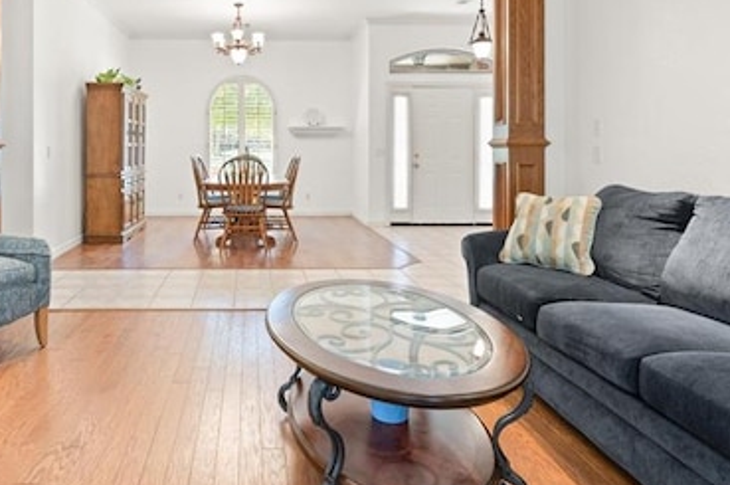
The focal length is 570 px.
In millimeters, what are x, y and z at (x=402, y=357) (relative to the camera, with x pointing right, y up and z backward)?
(91, -313, -1693)

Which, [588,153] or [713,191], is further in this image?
[588,153]

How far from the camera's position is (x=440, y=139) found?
27.3ft

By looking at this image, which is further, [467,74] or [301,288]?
[467,74]

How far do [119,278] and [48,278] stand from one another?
1682 millimetres

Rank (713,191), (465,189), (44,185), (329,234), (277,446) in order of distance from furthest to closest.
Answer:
1. (465,189)
2. (329,234)
3. (44,185)
4. (713,191)
5. (277,446)

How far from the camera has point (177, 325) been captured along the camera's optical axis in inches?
133

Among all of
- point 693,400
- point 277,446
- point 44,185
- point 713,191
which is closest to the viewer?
point 693,400

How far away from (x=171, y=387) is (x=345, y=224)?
5.66 m

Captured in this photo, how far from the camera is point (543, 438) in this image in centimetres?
241

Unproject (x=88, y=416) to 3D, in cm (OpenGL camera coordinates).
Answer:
(-111, -69, -223)

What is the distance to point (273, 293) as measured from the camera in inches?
164

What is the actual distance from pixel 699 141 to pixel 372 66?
537 cm

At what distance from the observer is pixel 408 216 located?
8.35 meters

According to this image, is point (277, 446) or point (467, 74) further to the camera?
point (467, 74)

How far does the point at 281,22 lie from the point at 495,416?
20.8 feet

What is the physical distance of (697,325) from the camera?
2185 millimetres

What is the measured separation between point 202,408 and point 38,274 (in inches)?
47.1

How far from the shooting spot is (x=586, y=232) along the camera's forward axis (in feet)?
9.75

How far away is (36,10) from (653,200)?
4.66 meters

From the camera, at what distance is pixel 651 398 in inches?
72.9

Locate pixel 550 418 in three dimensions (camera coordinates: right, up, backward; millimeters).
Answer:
(726, -697, -2593)

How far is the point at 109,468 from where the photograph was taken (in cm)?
191
